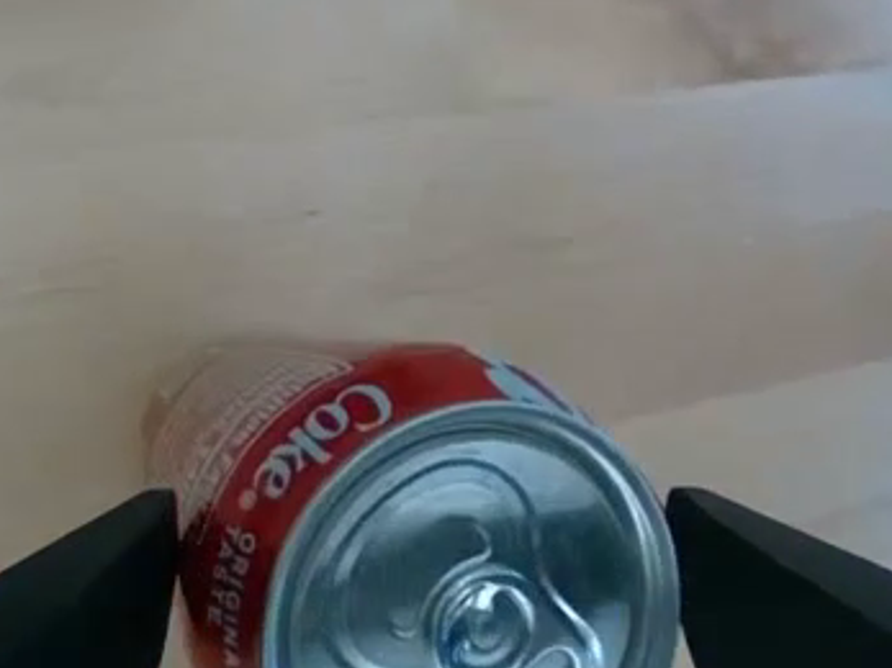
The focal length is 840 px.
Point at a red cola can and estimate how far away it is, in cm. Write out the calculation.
Pixel: (425, 576)
Edges: (181, 585), (674, 585)
Apparent size = 674 - 181 = 493 px
Actual size ≈ 6.0 cm
Depth = focal length * actual size / apparent size = 840 * 6.0 / 493 = 10.2 cm
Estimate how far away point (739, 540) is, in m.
0.087
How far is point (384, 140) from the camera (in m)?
0.220
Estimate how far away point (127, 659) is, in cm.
8.9
